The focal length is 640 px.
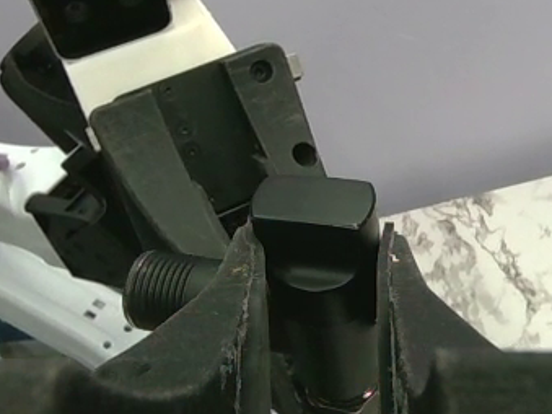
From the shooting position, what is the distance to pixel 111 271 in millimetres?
365

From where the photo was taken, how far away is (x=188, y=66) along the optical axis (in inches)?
9.32

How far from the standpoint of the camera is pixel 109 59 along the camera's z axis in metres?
0.232

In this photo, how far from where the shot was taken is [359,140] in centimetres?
72.9

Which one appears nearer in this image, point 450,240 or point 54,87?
point 54,87

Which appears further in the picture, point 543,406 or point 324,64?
point 324,64

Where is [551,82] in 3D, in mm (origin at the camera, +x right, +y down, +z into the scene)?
(314, -142, 691)

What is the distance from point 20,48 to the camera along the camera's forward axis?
0.280 metres

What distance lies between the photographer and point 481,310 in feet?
2.048

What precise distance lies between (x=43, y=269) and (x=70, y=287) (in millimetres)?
25

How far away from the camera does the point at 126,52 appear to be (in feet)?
0.764

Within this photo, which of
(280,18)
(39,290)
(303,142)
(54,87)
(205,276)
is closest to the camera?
(205,276)

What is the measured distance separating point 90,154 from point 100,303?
212mm

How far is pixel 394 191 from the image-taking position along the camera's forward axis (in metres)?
0.778

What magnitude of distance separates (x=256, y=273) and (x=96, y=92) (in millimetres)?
136

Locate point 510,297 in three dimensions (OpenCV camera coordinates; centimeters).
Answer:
(23.6, 9.1, 62.6)

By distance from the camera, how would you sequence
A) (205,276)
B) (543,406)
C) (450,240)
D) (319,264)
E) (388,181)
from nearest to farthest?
(543,406) < (319,264) < (205,276) < (450,240) < (388,181)

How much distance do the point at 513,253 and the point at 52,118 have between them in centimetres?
51.5

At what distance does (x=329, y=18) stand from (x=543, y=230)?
1.067 feet

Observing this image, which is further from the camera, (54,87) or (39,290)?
(39,290)

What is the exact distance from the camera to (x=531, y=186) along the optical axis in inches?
28.70

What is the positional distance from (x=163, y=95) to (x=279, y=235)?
11.4 centimetres

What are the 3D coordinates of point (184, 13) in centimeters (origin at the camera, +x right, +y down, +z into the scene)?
(-3.4, -7.2, 23.9)
